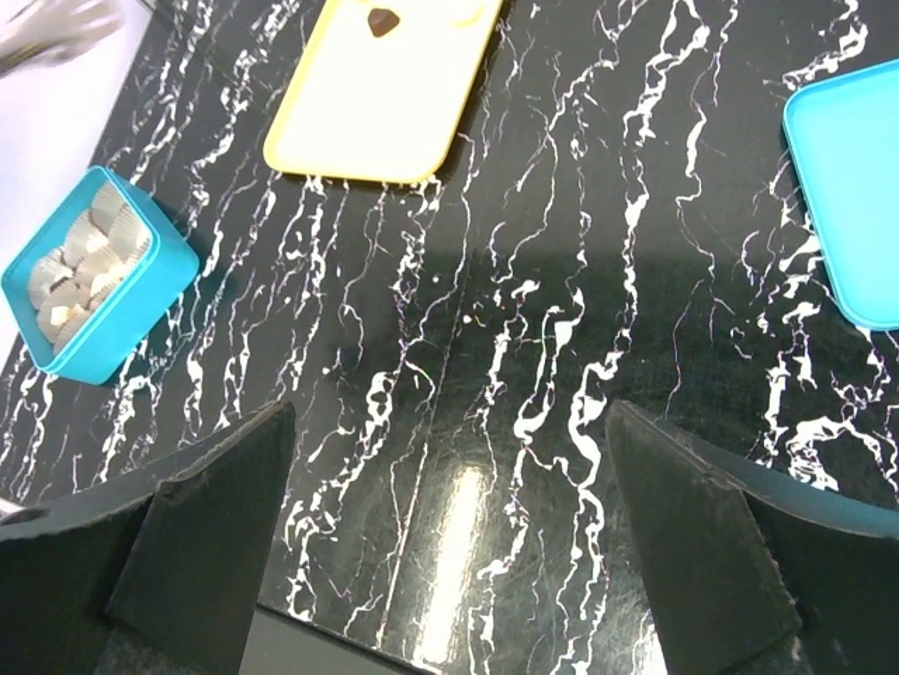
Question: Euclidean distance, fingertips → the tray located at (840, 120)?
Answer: 40.0 cm

